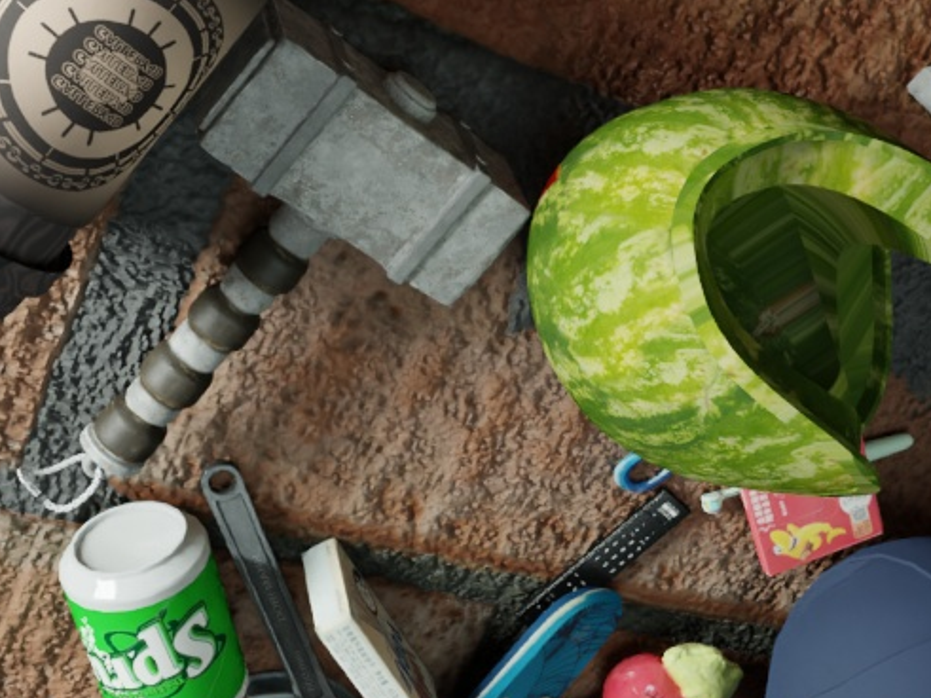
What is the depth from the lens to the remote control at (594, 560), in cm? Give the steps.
Edges: (521, 630), (677, 496)
Real span across the line of sight ~ 14.2 cm
Span in pixels = sqrt((677 - 521)**2 + (630 - 496)**2) = 206 px
Focal length ~ 1740 px
Depth = focal length * real span / span in pixels = 1740 * 14.2 / 206 = 119.9 cm
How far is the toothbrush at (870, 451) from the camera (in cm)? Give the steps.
Edges: (700, 506), (912, 439)
Real span across the line of sight ~ 15.5 cm
Span in pixels = sqrt((912 - 700)**2 + (506 - 439)**2) = 222 px
Depth = focal length * real span / span in pixels = 1740 * 15.5 / 222 = 121.5 cm
